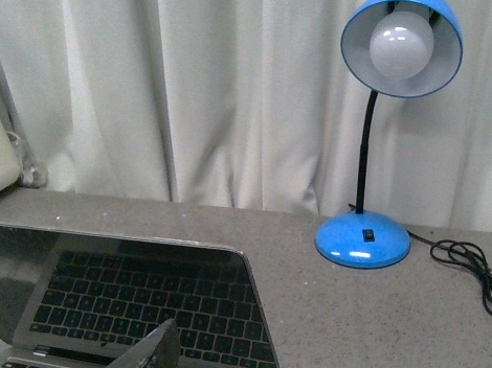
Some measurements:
Exercise: find the lateral displacement from the fingertips to the blue desk lamp. Measure in inches. A rough figure will do. Digits only. Use signs: + is right.
=> 3
For alignment with the laptop, how much vertical motion in the tool frame does the gripper need in inches? A rough figure will do. Digits only. Count down as positive.
=> 7
With 10in more along my pointing direction, would I still be short of the laptop?
=> no
Figure out whether the laptop lies left or right of the hand.
=> left
How far must I push the gripper forward so the fingertips line up with the blue desk lamp in inches? A rough figure will do. Digits only.
=> 14
